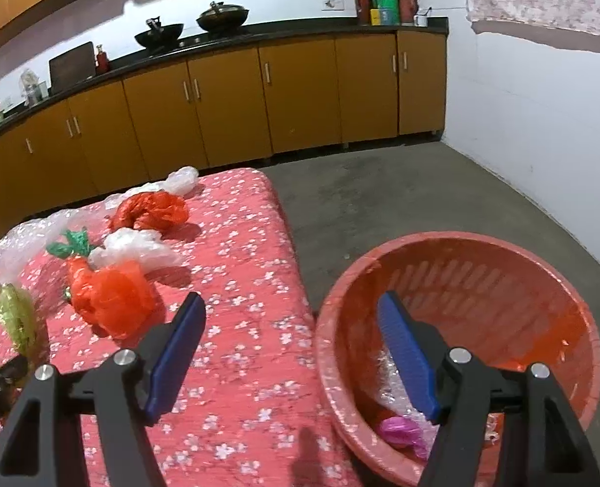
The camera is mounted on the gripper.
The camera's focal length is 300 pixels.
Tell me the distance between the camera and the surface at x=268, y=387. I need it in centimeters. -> I'd estimate 20.0 cm.
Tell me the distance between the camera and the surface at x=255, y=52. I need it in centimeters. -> I'd estimate 130.9 cm.
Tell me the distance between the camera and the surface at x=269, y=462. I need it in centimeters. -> I'd estimate 15.4 cm.
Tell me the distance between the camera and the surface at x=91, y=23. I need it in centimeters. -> I'd estimate 130.0 cm.
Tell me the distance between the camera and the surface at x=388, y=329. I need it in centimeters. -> I'd estimate 10.7 cm.
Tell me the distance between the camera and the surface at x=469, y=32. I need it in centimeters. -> I'd estimate 116.7 cm.
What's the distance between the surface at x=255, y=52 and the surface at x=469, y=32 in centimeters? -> 121.7 cm or so.
